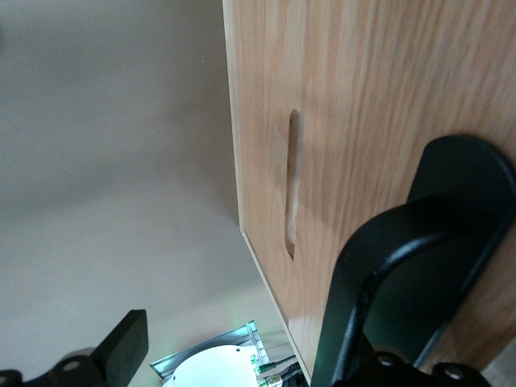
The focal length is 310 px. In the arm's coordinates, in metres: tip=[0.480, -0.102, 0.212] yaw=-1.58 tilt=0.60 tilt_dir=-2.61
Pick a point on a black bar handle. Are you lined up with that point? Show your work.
Black bar handle: pixel (387, 251)
Going straight down, the gripper lands at: (178, 129)
Error right in the picture ≈ 0.032 m
Error up in the picture ≈ 0.075 m (measured in the arm's xy plane; from this camera angle, the point appears below the landing spot)
Picture right, in the arm's axes = (cos(yaw), sin(yaw)) = (cos(-1.58), sin(-1.58)) = (-0.009, -1.000)
Picture up, in the arm's axes = (-sin(yaw), cos(yaw)) = (1.000, -0.009)
Move = error right × picture right + error up × picture up = 0.032 × (-0.009, -1.000) + 0.075 × (1.000, -0.009) = (0.075, -0.033) m
Target = tip + move = (0.480, -0.102) + (0.075, -0.033) = (0.555, -0.135) m
Distance to move = √(0.075² + (-0.033)²) = 0.082 m
Lined up (within 0.02 m)? 0.082 ≥ 0.02, so no
